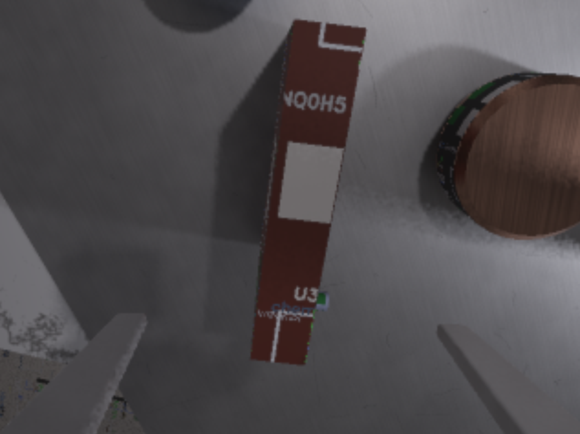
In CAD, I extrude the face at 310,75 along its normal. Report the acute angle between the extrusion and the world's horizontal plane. 90 deg
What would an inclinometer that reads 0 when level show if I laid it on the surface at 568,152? 0 deg
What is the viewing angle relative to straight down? 20 deg
